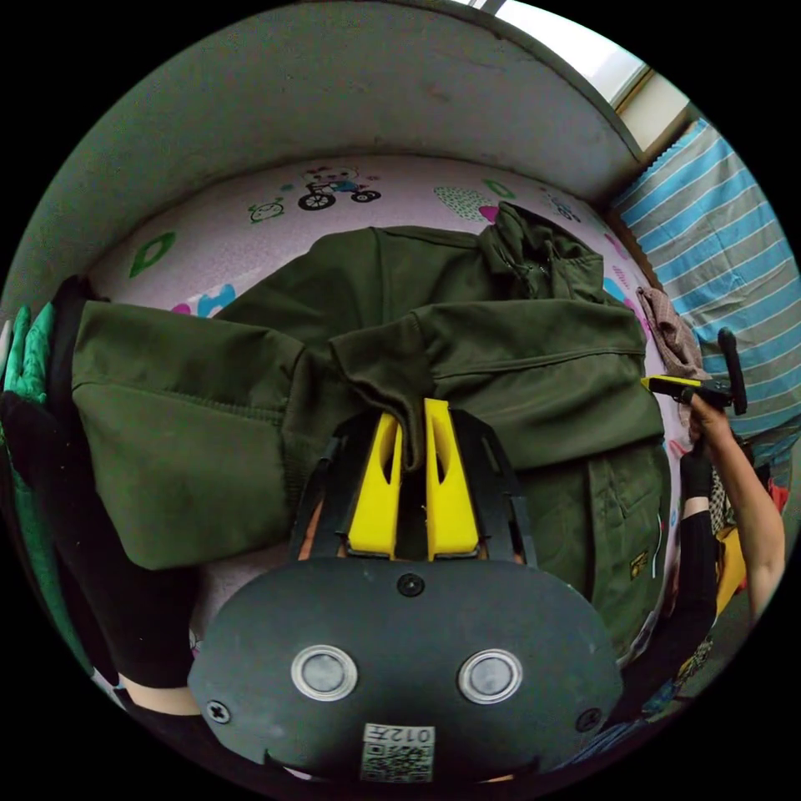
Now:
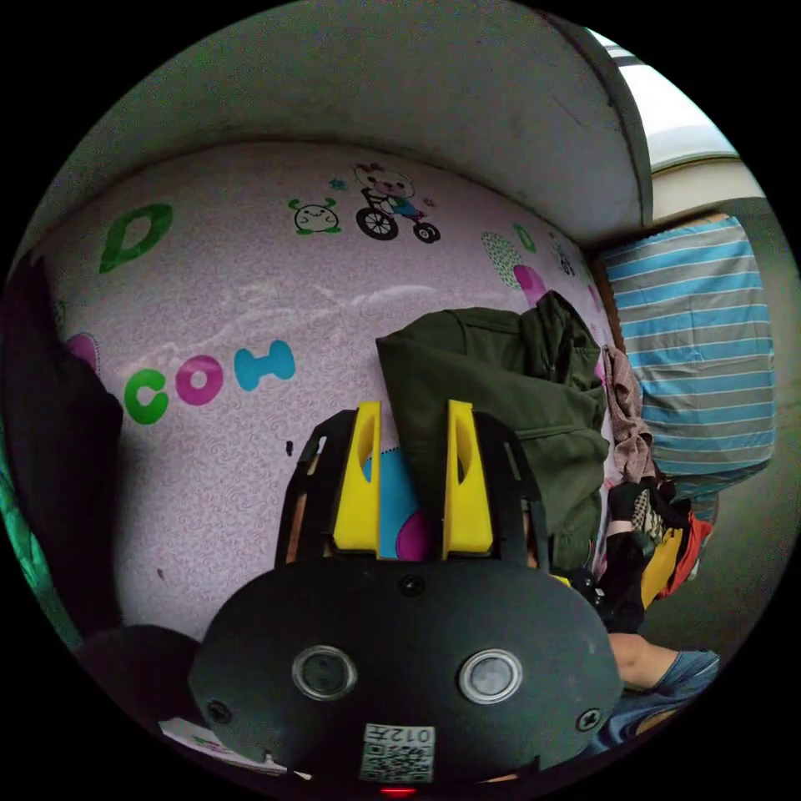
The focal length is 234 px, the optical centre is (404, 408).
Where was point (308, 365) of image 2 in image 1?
hidden
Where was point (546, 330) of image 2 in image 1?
[500, 230]
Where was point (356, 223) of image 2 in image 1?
[297, 205]
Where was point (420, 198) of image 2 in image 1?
[364, 177]
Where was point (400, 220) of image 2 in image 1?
[338, 194]
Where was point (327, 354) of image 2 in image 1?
hidden
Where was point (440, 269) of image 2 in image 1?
[377, 215]
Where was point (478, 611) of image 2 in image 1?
on the gripper
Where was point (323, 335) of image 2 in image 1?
[258, 276]
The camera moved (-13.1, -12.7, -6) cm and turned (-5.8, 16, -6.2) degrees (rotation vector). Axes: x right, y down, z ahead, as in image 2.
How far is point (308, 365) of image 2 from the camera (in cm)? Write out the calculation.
Same point in image 1: hidden, so can't triangulate
Depth ≈ 20.3 cm
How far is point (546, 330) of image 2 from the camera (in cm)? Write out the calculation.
Same point in image 1: (500, 230)
Lens distortion: too large to triangulate
Depth ≈ 30.3 cm
